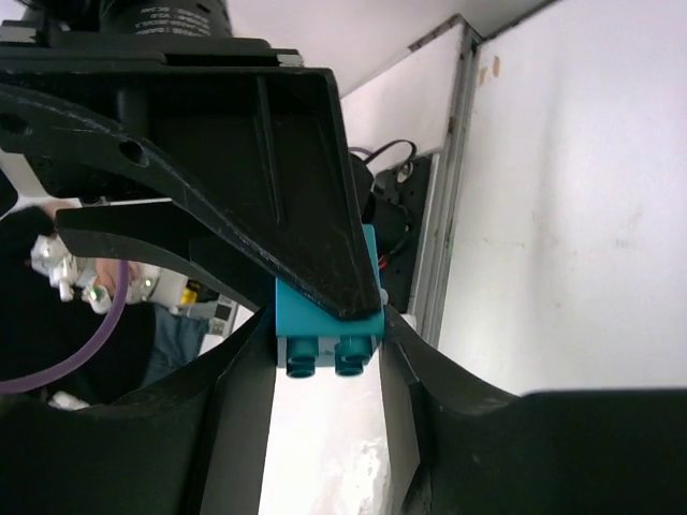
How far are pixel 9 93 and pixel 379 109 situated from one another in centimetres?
57.2

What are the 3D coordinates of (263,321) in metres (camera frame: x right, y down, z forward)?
(-0.025, 0.018, 0.127)

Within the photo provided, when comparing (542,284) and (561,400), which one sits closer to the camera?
(561,400)

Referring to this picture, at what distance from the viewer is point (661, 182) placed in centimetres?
29.9

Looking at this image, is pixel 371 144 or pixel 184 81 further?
pixel 371 144

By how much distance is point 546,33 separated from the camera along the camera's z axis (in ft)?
1.404

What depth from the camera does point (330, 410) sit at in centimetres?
50.4

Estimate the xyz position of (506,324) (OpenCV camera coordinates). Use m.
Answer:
(0.137, 0.055, 0.362)

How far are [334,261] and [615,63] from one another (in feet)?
1.222

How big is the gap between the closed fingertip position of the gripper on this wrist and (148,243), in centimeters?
7.4

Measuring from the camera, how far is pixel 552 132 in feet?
1.268

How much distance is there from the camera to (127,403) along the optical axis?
70mm

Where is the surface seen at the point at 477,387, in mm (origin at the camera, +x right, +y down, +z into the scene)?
(24, 23, 77)

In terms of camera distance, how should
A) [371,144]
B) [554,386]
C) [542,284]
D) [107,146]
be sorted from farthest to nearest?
[371,144] > [542,284] > [554,386] > [107,146]

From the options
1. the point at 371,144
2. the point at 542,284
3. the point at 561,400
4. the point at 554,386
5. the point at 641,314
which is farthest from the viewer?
the point at 371,144

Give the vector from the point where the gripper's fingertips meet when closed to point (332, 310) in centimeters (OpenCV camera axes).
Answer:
(0.2, -0.6, -3.4)

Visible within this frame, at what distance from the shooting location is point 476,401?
68 mm

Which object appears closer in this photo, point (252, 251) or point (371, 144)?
point (252, 251)

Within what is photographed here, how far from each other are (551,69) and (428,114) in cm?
15.7

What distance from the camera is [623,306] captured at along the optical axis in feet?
0.964

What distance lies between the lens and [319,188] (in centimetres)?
12.9

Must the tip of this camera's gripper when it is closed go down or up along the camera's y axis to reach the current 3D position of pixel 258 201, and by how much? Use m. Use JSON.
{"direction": "up", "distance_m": 0.036}

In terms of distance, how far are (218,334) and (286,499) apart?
398mm

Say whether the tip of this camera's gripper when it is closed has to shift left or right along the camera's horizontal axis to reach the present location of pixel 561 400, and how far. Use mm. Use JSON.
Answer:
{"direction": "right", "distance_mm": 22}

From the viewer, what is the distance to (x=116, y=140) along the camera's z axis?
11.1cm

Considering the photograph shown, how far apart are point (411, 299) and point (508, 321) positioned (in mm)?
114

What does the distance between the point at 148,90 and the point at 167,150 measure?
0.017 m
